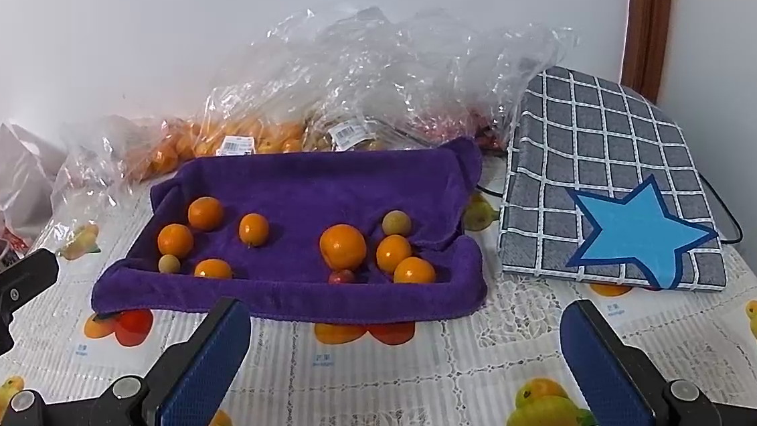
To grasp the large orange at (343, 248), the gripper must open about 0.041 meters.
In the real scene, the blue star at (633, 228) and the smaller orange at (176, 240) are separated by 0.465 meters, point to point.
The purple towel at (302, 194) lies at a distance from the large orange at (343, 248) of about 0.143 meters.
Relative to the camera, the large orange at (343, 248) sits at a depth of 0.353 meters.
